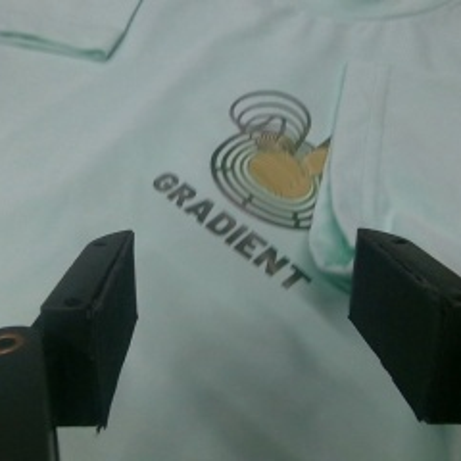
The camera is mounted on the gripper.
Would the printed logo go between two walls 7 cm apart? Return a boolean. true
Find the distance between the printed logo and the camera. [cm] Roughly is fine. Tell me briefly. Estimated at 17 cm.
